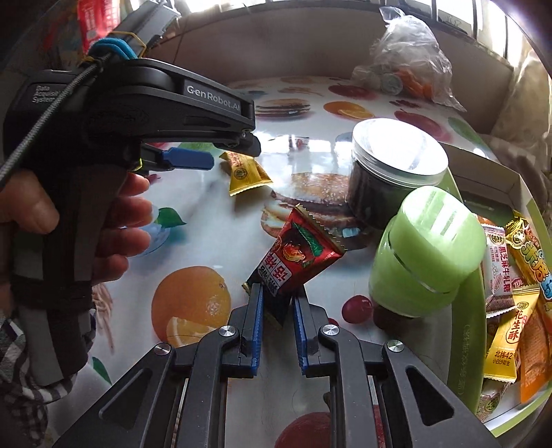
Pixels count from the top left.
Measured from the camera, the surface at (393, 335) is 10 cm away.
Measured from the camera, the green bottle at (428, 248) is 7 cm away.
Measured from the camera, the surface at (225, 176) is 20 cm away.
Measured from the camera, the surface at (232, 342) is 7 cm away.
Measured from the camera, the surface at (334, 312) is 12 cm away.
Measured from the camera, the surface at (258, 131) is 25 cm away.
